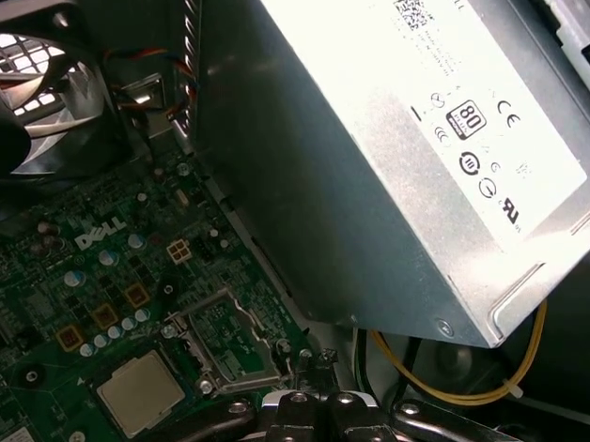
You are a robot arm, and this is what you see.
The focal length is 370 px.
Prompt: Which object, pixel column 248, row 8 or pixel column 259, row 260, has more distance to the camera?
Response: Pixel column 259, row 260.

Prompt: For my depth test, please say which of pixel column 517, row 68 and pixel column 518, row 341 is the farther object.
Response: Pixel column 518, row 341.

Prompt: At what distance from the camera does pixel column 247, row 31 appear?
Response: 10.8 centimetres.

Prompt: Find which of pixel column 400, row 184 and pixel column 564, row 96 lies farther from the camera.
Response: Pixel column 564, row 96.

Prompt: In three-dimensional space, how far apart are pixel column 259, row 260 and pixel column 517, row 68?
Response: 16.1 centimetres.

